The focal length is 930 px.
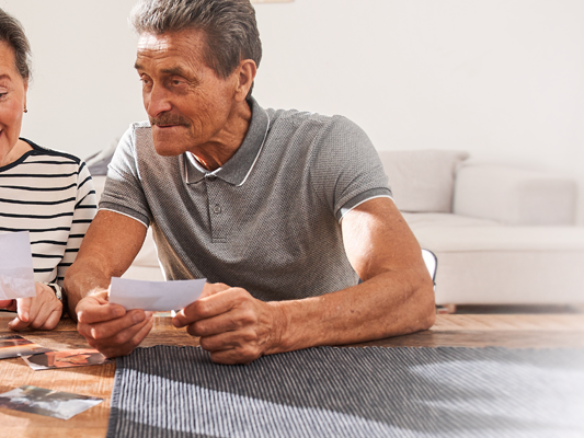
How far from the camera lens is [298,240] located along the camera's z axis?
1619mm

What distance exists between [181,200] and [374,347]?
1.98ft

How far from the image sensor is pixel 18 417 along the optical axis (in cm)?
85

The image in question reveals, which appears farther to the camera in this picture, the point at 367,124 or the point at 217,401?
the point at 367,124

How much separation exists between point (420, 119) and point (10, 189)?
131 inches

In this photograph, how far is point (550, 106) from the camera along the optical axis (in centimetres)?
66

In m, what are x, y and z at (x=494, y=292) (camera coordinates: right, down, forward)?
(0.78, 0.29, 3.72)

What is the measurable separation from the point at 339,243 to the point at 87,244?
0.45m

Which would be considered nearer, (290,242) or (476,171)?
(290,242)

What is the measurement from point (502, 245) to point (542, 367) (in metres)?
2.97

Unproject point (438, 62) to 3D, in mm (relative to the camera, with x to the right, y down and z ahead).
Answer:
(696, -756, 4594)

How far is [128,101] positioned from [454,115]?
173cm

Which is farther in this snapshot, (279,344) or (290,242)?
(290,242)

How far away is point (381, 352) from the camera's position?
1117mm

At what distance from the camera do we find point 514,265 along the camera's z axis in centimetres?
358

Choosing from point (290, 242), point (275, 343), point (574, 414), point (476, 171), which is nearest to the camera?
point (574, 414)

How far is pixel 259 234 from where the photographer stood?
1610mm

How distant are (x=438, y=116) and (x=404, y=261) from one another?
341 centimetres

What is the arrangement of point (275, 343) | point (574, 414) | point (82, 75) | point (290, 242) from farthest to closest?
point (82, 75)
point (290, 242)
point (275, 343)
point (574, 414)

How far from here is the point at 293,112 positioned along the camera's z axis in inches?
66.6

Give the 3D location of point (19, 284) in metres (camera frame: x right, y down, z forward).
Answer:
(-0.33, 0.08, 1.10)

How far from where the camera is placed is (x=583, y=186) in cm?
43

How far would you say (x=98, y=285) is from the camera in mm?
1451
